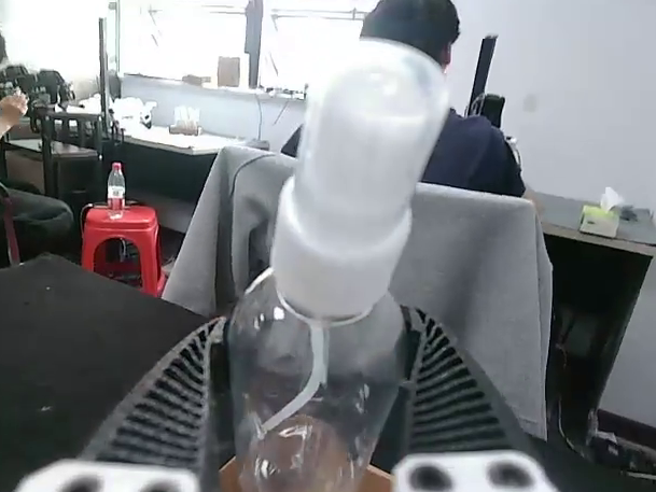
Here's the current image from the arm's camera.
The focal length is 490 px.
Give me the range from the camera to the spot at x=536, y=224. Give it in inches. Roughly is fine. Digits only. 18
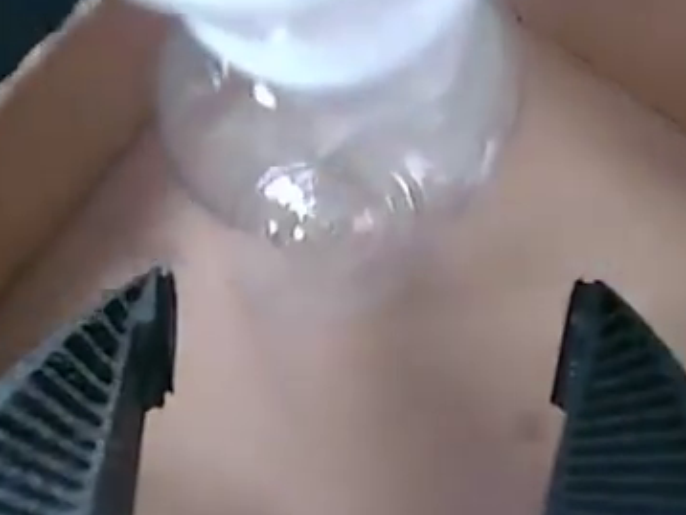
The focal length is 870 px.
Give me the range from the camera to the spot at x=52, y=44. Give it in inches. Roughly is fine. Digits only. 5
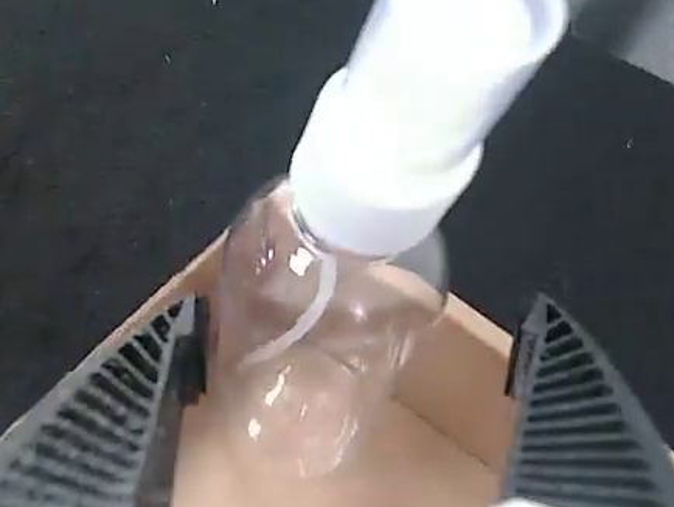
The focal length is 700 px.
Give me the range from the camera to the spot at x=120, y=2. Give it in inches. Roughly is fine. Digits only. 12
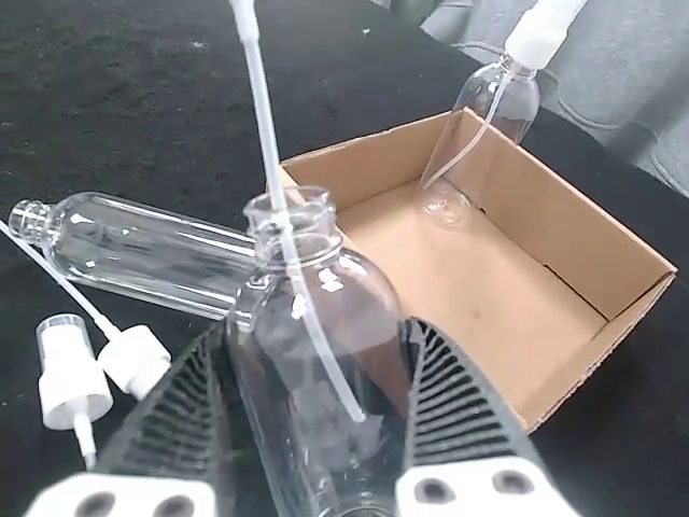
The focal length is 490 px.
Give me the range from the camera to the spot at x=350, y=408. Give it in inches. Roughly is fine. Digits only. 4
